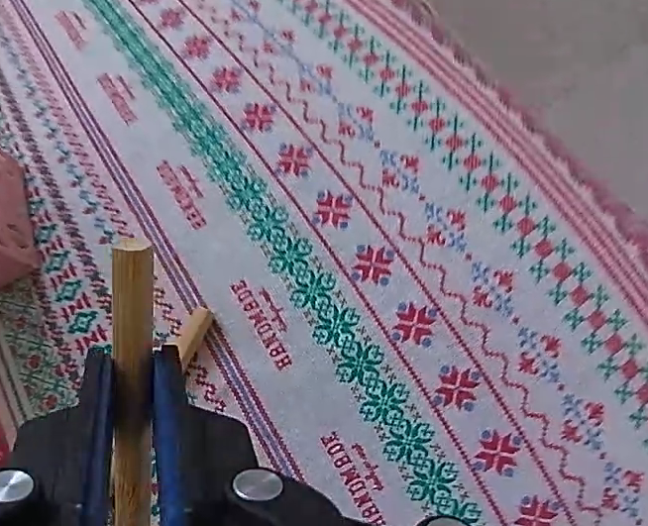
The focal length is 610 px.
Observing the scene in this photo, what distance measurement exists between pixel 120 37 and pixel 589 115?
41.1 centimetres

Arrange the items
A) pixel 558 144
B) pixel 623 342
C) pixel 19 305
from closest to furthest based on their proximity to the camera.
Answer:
1. pixel 623 342
2. pixel 558 144
3. pixel 19 305

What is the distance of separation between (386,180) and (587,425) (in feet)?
0.405

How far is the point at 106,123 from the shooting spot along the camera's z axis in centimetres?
28.6

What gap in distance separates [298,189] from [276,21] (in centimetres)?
9.2

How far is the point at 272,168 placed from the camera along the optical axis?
0.258 metres

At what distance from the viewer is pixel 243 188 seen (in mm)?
258

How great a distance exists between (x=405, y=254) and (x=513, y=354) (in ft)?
0.186

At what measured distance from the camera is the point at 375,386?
0.732ft

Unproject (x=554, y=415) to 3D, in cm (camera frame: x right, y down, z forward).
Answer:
(8.6, 5.4, 20.5)

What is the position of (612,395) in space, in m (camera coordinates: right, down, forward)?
(0.108, 0.048, 0.202)

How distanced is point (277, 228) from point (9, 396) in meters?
0.145

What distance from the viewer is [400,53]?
262mm

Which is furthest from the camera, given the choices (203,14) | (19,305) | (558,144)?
(203,14)

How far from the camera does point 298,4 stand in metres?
0.282

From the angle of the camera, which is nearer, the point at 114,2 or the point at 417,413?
the point at 417,413

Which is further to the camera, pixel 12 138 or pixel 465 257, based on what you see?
pixel 12 138

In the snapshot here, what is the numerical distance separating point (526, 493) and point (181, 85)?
0.235 metres

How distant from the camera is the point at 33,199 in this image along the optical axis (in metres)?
0.281

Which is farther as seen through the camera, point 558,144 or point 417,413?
point 558,144

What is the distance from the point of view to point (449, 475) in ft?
0.678

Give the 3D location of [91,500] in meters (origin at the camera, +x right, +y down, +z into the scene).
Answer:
(-0.029, 0.032, 0.073)

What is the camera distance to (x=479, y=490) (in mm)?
203
